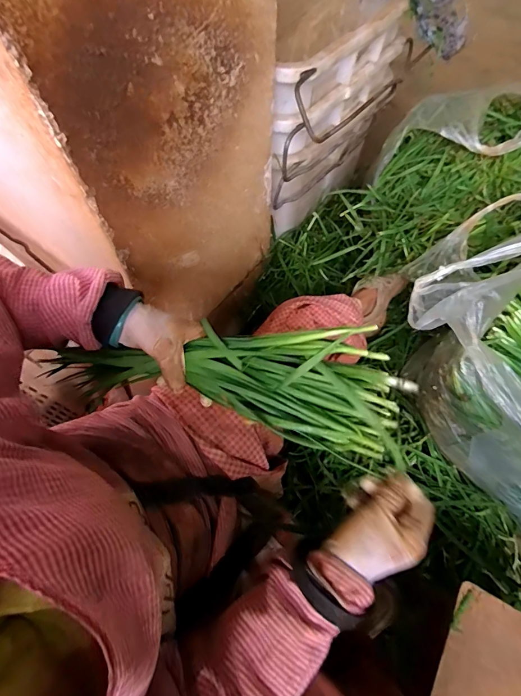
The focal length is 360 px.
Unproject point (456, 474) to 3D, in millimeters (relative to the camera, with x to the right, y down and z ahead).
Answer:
(382, 247, 712)

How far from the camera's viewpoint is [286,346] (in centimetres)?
36.7

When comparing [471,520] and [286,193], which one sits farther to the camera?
[286,193]

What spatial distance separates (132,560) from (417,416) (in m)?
0.657

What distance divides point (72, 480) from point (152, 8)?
436mm

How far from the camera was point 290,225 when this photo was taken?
91.2 centimetres

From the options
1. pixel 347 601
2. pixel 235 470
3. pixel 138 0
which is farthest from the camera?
pixel 235 470

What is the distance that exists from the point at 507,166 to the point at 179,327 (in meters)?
0.732

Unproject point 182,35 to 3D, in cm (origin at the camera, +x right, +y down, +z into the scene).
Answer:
(-8.4, -33.9, 39.6)

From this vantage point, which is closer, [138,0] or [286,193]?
[138,0]

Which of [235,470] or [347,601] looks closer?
[347,601]

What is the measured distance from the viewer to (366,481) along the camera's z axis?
1.187ft

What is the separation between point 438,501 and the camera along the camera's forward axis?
697 millimetres

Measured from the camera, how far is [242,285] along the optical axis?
0.842 m

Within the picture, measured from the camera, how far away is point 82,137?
1.175 ft

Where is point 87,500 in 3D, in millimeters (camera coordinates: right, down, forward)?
(-123, 109, 260)

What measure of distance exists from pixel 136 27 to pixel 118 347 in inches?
12.29

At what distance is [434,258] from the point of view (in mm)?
718

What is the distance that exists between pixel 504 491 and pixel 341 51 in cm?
77.4

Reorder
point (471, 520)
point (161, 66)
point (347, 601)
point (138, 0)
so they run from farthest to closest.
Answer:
point (471, 520)
point (161, 66)
point (138, 0)
point (347, 601)

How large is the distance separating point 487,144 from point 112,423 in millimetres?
827

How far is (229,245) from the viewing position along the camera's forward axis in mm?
718

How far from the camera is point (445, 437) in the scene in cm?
65.0
